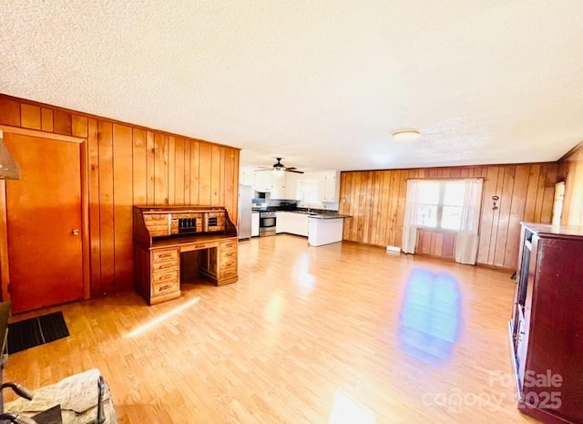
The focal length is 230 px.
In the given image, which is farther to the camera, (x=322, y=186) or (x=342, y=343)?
(x=322, y=186)

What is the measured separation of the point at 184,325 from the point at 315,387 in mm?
1563

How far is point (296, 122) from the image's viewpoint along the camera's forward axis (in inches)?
110

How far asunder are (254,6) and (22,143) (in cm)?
307

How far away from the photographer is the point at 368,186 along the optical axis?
7.05 m

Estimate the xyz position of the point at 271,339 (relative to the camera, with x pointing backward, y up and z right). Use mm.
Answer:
(-2340, -1294, -208)

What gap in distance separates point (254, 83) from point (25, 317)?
3.48m

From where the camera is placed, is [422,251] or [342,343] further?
[422,251]

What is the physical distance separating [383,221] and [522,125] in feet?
14.3

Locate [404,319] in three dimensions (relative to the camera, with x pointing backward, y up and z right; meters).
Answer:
(-2.82, -1.31, 1.37)

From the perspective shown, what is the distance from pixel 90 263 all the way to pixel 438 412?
3.94 metres

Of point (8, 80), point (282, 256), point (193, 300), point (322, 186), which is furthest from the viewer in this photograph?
point (322, 186)

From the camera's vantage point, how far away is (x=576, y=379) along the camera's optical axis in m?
1.51

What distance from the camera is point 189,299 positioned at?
10.4ft

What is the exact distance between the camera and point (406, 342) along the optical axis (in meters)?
2.38

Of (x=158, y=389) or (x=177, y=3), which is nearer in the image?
(x=177, y=3)

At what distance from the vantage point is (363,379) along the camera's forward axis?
1.86m

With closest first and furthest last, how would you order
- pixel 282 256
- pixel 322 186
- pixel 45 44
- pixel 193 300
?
pixel 45 44 < pixel 193 300 < pixel 282 256 < pixel 322 186

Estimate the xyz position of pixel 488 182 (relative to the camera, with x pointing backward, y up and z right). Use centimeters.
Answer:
(-520, 66, 444)

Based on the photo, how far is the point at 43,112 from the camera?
8.43ft

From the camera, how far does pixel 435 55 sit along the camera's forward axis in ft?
4.66

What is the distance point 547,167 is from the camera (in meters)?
4.58

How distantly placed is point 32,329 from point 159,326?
1.20 m
